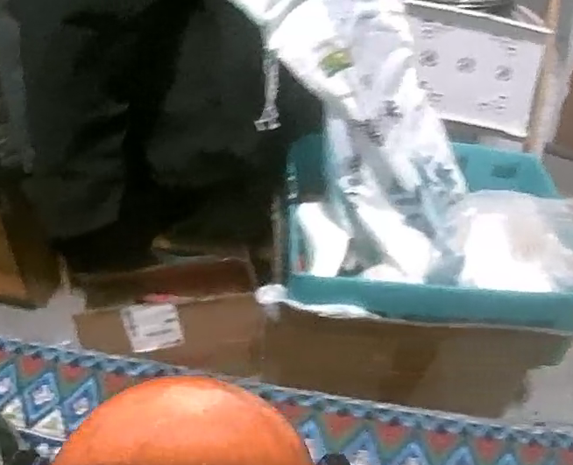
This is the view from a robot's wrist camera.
So how far away from us is pixel <405, 96> in this picture?
The depth is 0.622 m.
Pixel <186, 76> or pixel <100, 377>: which one is nearer the camera?
Pixel <100, 377> sits closer.
What distance separates pixel <271, 305> from the camera?
Somewhere near 0.536 m.
For this photo, is pixel <326, 217> or pixel <138, 354> closer to the camera?
Pixel <326, 217>, it seems.
Pixel <317, 203> — depth?
It's about 0.639 m away.
